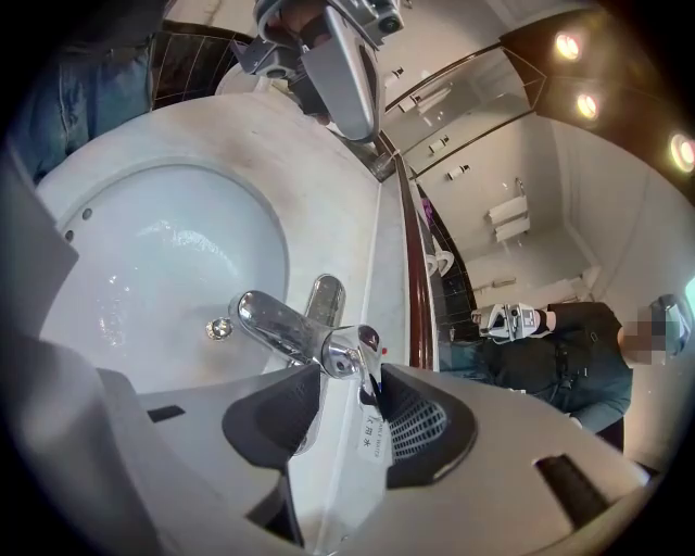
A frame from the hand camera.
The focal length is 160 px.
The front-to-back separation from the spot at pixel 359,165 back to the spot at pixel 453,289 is 1020 mm.
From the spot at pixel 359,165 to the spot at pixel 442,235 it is 1203 mm.
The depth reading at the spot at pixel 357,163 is 619 mm.
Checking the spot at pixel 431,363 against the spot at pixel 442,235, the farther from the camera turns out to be the spot at pixel 442,235.
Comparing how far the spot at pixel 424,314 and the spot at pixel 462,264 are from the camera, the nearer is the spot at pixel 424,314.
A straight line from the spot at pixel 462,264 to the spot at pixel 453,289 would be 308 mm long.
